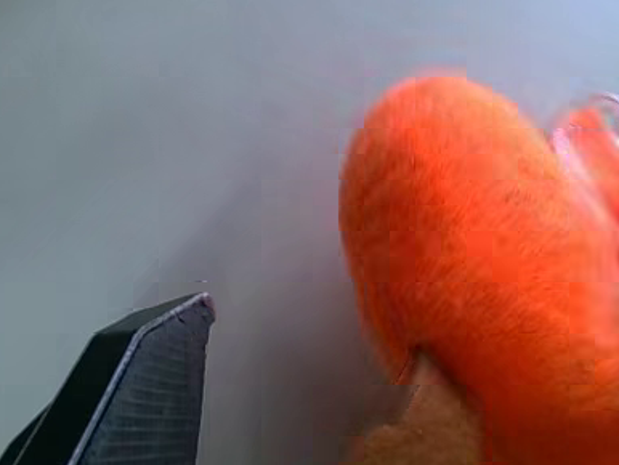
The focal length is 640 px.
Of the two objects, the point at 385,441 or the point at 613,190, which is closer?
the point at 385,441

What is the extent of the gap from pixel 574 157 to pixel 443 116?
3.8 cm

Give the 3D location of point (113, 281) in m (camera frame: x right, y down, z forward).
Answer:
(-0.041, 0.010, 0.135)

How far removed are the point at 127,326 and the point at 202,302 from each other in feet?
0.072

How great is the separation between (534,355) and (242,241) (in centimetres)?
6.7

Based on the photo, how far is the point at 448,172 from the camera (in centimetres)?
9.3

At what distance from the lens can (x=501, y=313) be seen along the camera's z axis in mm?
85

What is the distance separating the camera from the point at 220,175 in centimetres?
13.9

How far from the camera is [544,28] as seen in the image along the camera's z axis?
0.520 feet

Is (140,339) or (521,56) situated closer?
(140,339)

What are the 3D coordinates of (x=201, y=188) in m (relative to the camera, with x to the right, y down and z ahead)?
(-0.023, -0.009, 0.139)

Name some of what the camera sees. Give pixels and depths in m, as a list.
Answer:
- orange plush toy [517,303]: 0.085 m

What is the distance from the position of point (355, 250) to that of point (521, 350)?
0.032m

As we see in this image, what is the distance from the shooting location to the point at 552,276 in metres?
0.087

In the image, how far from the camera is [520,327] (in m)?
0.084

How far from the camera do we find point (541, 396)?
0.269 feet

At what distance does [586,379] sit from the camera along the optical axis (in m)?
0.081

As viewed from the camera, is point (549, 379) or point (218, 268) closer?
point (549, 379)
